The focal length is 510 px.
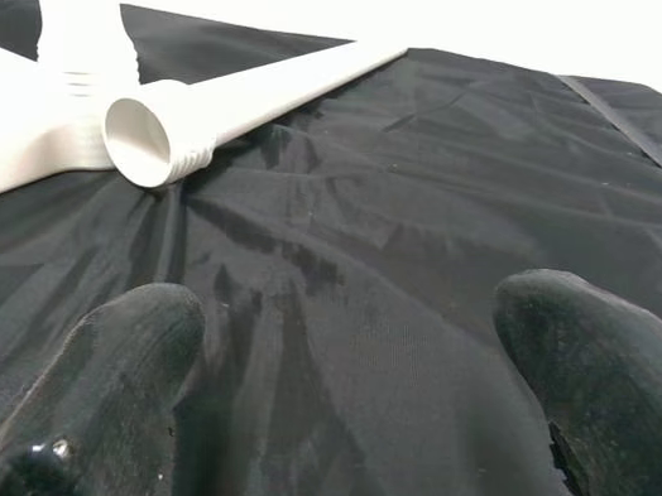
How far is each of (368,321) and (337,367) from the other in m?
0.028

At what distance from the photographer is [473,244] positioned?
0.861 ft

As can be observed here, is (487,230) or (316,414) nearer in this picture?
(316,414)

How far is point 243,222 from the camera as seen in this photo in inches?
10.20

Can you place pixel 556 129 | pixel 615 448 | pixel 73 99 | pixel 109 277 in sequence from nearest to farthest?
pixel 615 448 → pixel 109 277 → pixel 73 99 → pixel 556 129

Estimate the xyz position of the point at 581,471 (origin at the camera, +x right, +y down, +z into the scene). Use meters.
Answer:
(0.038, 0.034, 0.078)

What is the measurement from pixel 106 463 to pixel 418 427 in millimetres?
128

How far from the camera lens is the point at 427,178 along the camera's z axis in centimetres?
31.7

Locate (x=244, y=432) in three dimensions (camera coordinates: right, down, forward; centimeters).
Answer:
(-2.7, 5.9, 16.0)

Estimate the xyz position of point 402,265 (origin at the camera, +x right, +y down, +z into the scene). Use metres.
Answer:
(0.034, 0.008, 0.242)

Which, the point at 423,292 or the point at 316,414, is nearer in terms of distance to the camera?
the point at 316,414

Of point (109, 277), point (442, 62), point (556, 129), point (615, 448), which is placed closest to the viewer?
point (615, 448)

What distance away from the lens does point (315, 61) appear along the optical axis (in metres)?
0.405

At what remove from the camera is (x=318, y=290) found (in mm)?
220

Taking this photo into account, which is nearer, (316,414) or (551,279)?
(551,279)

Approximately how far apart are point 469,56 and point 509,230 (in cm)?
36.7

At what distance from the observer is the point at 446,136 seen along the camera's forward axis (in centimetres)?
37.5

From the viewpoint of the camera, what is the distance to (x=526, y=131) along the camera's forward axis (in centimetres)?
39.7

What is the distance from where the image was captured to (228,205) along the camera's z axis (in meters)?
0.271

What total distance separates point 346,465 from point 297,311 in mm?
70

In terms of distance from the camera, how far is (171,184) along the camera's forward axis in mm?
278

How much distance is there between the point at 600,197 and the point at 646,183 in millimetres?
50
